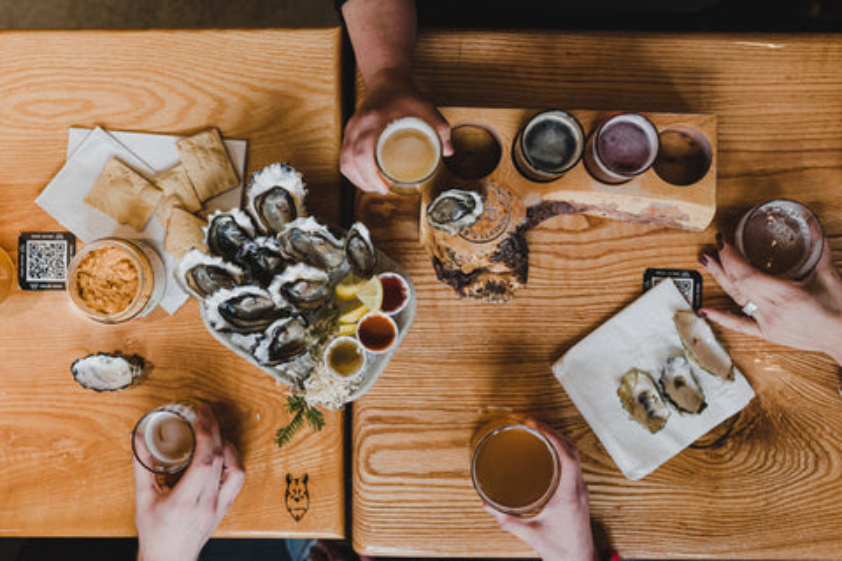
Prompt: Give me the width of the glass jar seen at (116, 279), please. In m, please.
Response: 0.079 meters wide.

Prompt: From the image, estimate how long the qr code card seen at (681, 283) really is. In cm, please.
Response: My estimate is 5.9 centimeters.

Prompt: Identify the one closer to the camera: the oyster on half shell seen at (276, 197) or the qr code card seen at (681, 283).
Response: That would be the oyster on half shell.

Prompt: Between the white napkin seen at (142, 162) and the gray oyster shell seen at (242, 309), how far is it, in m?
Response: Straight line: 0.244 meters.

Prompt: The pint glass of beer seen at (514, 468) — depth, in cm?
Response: About 55.7 centimeters from the camera.

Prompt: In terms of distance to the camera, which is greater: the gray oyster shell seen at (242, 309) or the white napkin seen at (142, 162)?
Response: The white napkin, by depth.

